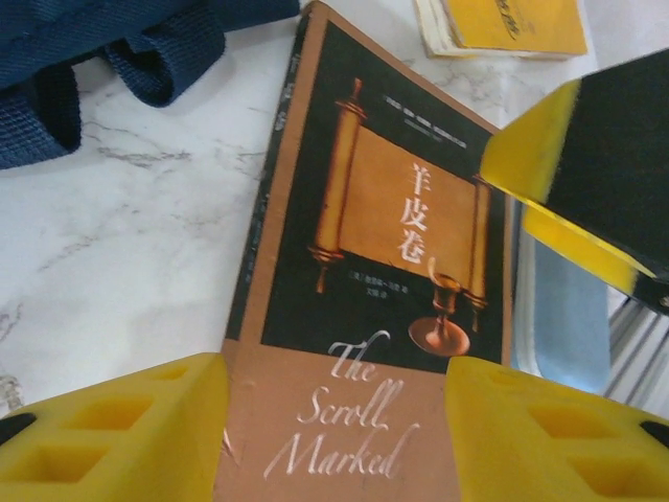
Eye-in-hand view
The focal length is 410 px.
Who's closer to the camera, the surface at (249, 101) or the surface at (569, 409)?
surface at (569, 409)

What is the distance between the camera and the surface at (212, 289), in mm?
149

is the camera less than 100 millimeters away from the surface at (605, 393)
No.

Find the distance between the surface at (135, 183) and the camera. In mm, please.
137

Need depth of the surface at (267, 415) from the camera. In mm, please.
143

What's the depth to the surface at (210, 217), in mm?
152

Now find how far the surface at (605, 393) is from the surface at (267, 415). In mm, please.
343

how far is the surface at (135, 183) from the surface at (569, 409) in real life
In mm, please.
136

